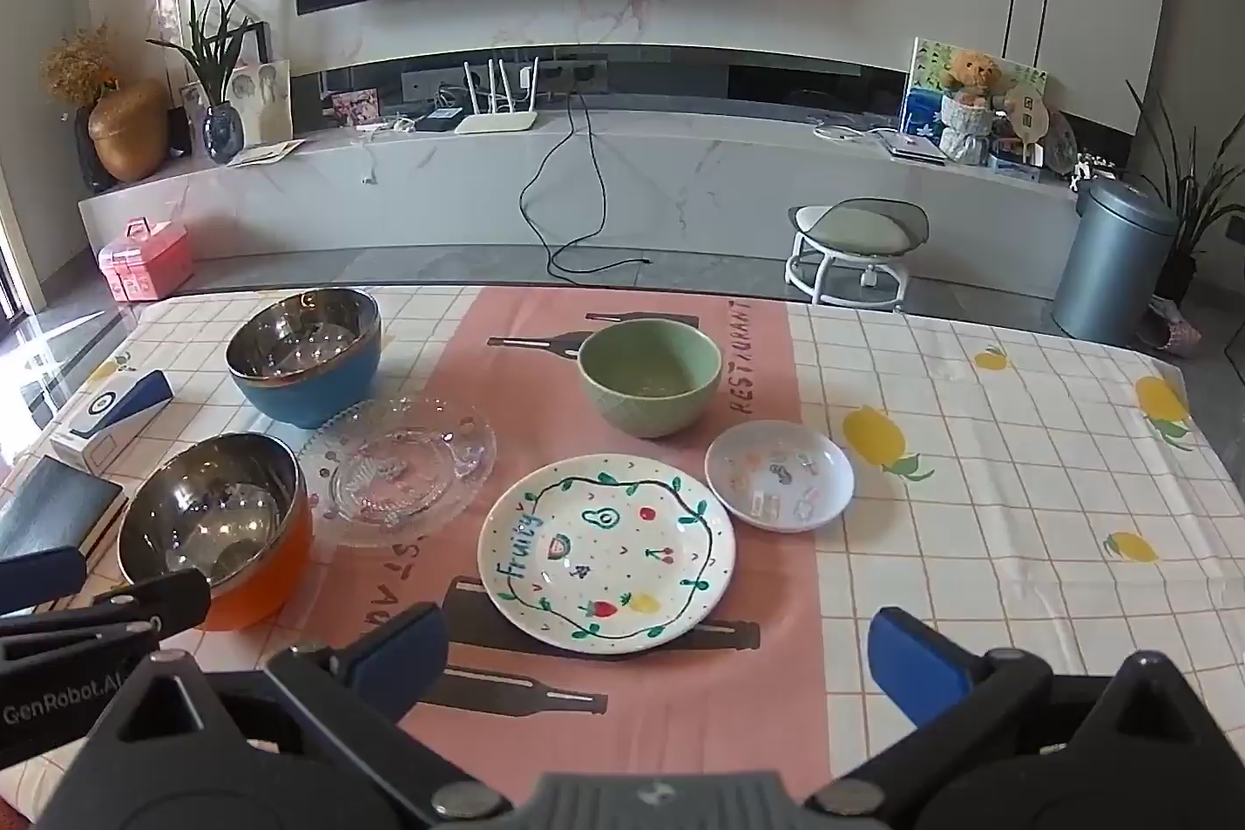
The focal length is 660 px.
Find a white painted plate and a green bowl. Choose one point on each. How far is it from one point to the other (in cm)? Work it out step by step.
White painted plate: at (605, 554), depth ≈ 37.2 cm
Green bowl: at (649, 373), depth ≈ 47.7 cm
Offset in the image plane ≈ 11.9 cm
Depth offset = 47.7 - 37.2 = 10.5 cm
Total distance = √(offset in the image plane² + depth offset²) = √(11.9² + 10.5²) = 15.9 cm
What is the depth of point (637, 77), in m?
1.50
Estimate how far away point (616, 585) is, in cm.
35.7
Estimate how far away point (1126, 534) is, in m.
0.39
